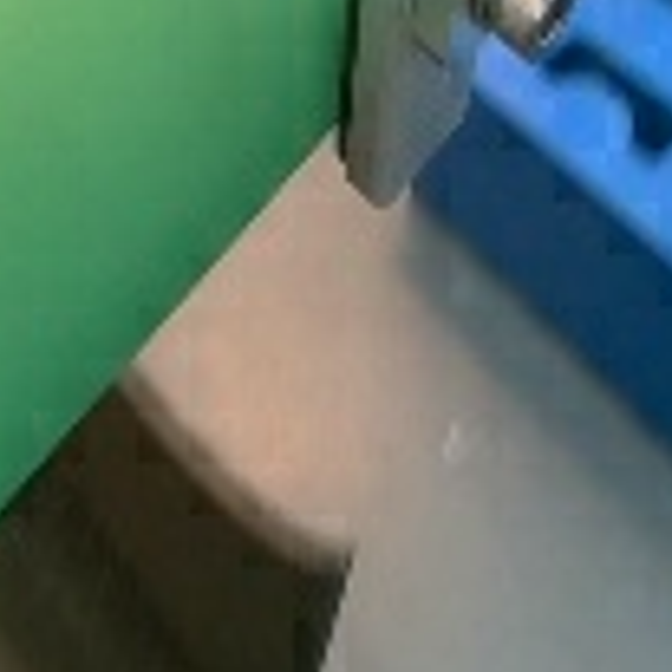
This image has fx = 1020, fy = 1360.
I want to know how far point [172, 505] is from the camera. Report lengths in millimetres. around 256 millimetres
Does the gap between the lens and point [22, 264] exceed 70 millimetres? yes
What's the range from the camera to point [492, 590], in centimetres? around 31.7 centimetres
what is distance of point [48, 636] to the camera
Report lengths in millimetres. around 269 millimetres
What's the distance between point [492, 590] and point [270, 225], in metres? around 0.128 metres
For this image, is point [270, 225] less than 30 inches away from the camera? yes
